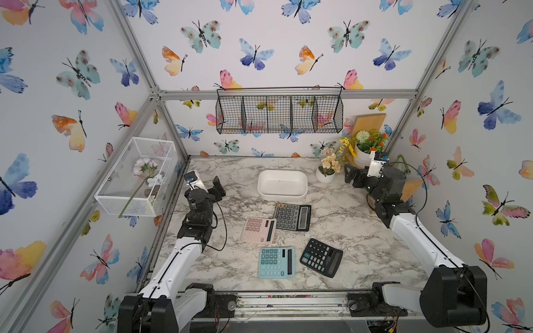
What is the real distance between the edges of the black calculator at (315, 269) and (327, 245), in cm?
10.9
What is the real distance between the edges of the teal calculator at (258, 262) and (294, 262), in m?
0.143
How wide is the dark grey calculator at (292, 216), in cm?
17.0
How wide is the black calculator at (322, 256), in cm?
14.2
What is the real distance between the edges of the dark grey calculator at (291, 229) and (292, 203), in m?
0.126
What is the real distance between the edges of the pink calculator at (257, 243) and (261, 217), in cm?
11.7
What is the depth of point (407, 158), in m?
1.095
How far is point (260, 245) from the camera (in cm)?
90.0
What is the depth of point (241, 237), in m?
0.916
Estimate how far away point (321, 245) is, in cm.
87.8
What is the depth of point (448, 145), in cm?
80.5
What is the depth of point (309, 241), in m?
0.901
